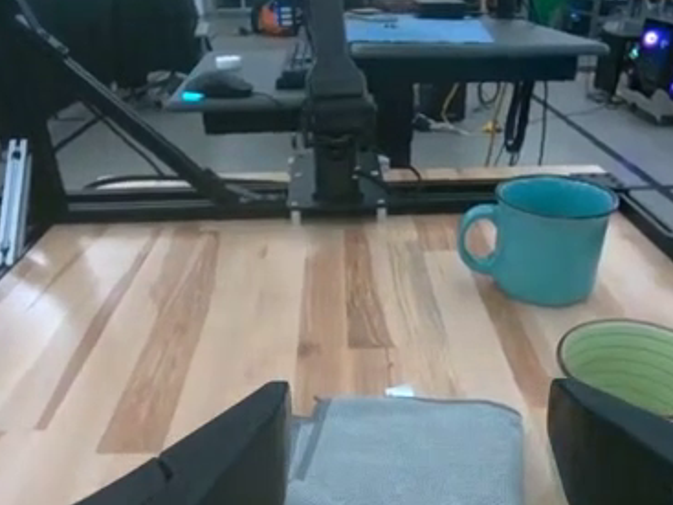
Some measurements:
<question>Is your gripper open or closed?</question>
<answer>It is open.</answer>
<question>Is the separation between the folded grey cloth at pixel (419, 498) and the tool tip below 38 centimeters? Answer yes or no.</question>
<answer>Yes.</answer>
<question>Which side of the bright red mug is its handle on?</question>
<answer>The mug with a visible handle is teal rather than red, and its handle is on the left.</answer>
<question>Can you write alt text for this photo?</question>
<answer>A robot gripper reaches over a wooden tabletop holding a folded cloth, a mug and a green bowl-like vessel, with a cluttered workspace behind.</answer>
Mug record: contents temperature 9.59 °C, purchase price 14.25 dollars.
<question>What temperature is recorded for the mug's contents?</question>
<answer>9.59 °C</answer>
